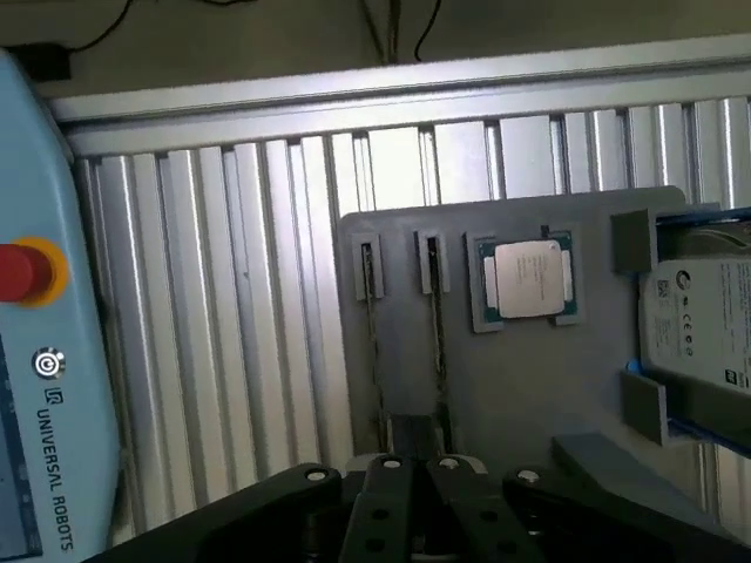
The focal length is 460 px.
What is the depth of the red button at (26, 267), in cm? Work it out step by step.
Real size ≈ 2.6 cm
Edge pixels: (26, 246), (26, 298)
Size in the image = 298 - 246 = 52 px
Depth = focal length × real size / size in the image = 460 × 2.6 / 52 = 23.0 cm
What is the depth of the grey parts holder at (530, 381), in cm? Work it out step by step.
Real size ≈ 17.4 cm
Edge pixels: (346, 356), (636, 340)
Size in the image = √((636 - 346)² + (356 - 340)²) = 290 px
Depth = focal length × real size / size in the image = 460 × 17.4 / 290 = 27.6 cm
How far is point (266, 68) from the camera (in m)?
1.112
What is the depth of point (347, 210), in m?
0.278
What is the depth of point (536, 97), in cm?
27.6
